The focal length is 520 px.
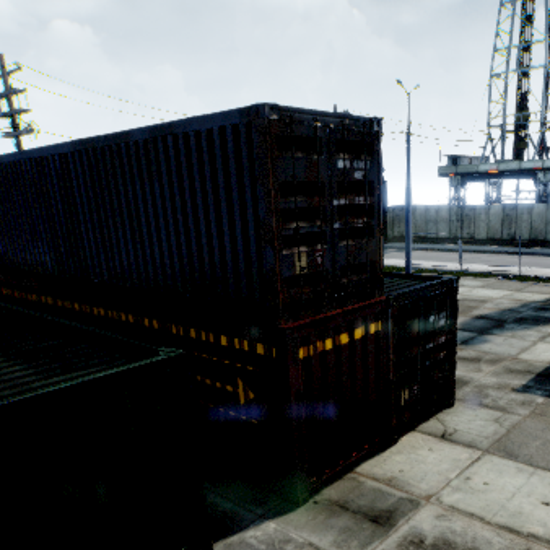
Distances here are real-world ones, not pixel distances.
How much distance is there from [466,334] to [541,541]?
1130 centimetres

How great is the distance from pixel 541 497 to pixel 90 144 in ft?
33.8

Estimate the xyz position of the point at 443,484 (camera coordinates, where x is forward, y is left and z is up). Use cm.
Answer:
(818, -288, -356)

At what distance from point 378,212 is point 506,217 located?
37.5 metres

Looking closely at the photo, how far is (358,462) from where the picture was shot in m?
9.21

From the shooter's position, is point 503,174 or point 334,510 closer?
point 334,510

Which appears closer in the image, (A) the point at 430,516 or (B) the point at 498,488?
(A) the point at 430,516

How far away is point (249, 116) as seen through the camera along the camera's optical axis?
763 cm

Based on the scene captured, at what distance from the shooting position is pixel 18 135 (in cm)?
2115

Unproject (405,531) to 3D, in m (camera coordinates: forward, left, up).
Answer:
(7.05, -1.94, -3.79)

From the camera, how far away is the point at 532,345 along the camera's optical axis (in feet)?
50.5

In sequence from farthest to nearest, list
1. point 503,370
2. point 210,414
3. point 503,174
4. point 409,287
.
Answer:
1. point 503,174
2. point 503,370
3. point 409,287
4. point 210,414

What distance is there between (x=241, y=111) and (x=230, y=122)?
0.29 meters

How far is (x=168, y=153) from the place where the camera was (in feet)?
30.3

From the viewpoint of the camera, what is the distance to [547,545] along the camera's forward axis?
6.34m

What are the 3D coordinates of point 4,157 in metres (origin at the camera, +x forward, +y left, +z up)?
(14.19, 6.33, 2.66)

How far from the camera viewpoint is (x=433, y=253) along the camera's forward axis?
140ft

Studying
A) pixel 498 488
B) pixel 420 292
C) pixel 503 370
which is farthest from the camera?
pixel 503 370

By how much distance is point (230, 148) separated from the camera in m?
8.06

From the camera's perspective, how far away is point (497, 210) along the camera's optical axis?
42.8 m

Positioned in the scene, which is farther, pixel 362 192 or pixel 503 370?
pixel 503 370

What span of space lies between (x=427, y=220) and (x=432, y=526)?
4337 cm

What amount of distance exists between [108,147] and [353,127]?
4646 mm
